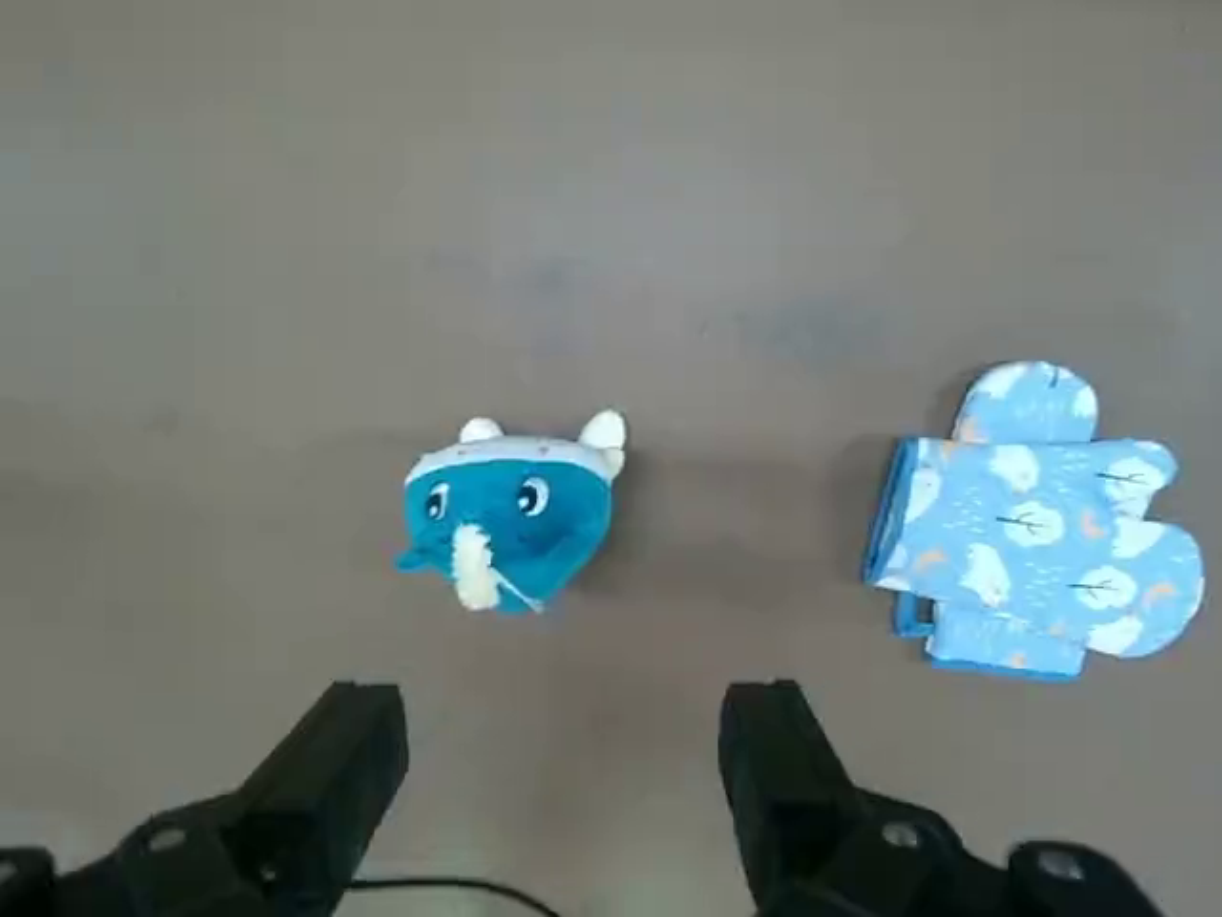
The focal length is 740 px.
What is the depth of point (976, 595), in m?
0.605
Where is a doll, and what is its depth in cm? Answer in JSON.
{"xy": [506, 511], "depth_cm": 44.8}
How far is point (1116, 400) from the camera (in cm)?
59.4
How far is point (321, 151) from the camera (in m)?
0.590
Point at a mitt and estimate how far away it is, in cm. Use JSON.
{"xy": [1030, 554], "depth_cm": 59.5}
